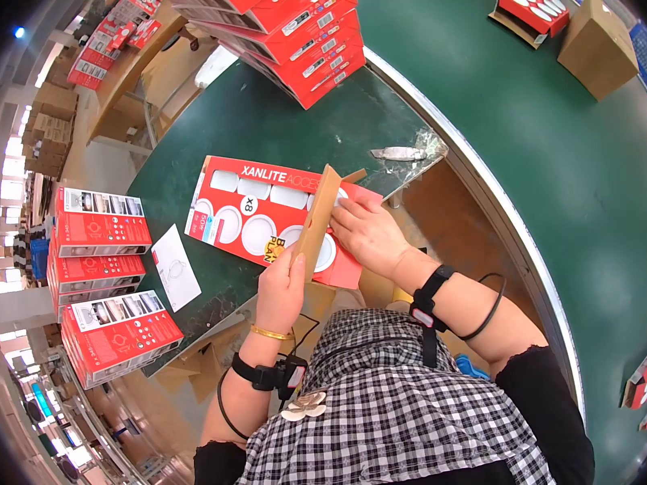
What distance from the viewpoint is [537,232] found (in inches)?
15.75

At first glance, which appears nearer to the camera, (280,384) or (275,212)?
(280,384)

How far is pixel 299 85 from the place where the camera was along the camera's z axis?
0.391 meters

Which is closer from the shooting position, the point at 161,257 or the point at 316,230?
the point at 316,230

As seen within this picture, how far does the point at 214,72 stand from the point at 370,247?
3.527ft

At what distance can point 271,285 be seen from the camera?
0.310 metres

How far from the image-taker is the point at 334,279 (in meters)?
0.413

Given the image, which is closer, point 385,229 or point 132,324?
point 385,229

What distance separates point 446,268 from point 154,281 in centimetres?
74.9

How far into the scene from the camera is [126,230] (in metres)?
0.541

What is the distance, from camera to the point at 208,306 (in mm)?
552

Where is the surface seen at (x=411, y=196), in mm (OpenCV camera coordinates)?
(435, -227, 1162)

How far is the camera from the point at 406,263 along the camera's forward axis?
13.04 inches

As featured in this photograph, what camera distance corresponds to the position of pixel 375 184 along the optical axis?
45.1cm

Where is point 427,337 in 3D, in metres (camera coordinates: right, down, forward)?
(0.157, 0.146, 0.337)

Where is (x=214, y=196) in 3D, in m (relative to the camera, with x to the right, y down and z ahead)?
(-0.227, -0.096, 0.476)

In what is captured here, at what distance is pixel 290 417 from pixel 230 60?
1.204 m

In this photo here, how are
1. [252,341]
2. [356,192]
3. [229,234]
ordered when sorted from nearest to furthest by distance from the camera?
[252,341] < [356,192] < [229,234]

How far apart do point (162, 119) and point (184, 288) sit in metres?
1.900

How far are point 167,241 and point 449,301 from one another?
2.231 feet

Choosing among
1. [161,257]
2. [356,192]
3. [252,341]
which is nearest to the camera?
[252,341]

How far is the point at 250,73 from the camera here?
0.536 m

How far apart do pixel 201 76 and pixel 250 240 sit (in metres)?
0.982
